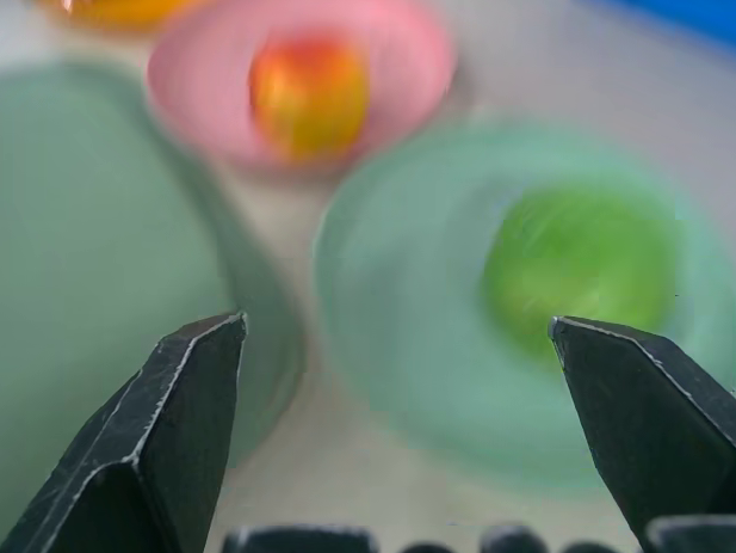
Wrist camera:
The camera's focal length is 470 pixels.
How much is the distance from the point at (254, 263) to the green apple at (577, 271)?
That's roughly 15.8 centimetres.
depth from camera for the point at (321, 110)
The point at (321, 110) sits about 23.6 centimetres away.
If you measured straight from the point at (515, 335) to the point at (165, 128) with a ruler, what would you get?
I'd say 23.2 centimetres.
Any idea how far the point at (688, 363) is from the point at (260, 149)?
About 23.9 centimetres.
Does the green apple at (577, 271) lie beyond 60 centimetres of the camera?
nope
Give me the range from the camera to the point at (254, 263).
Its depth is about 23.4 centimetres.
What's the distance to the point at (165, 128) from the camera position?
The camera is 28.1 centimetres from the point at (165, 128).
